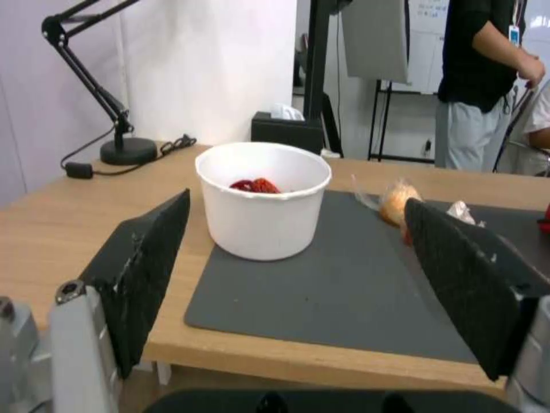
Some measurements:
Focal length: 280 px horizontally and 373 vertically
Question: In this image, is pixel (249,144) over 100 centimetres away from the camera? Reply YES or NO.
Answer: NO

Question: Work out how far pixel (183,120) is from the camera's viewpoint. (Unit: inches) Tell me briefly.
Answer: The camera sees pixel (183,120) at a depth of 36.1 inches.

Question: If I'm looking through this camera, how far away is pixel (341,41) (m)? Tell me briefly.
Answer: Along the camera's viewing axis, pixel (341,41) is 2.682 metres out.

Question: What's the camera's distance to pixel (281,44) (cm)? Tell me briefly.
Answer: The camera is separated from pixel (281,44) by 82.8 centimetres.

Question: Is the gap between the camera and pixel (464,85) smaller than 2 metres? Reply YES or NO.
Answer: YES

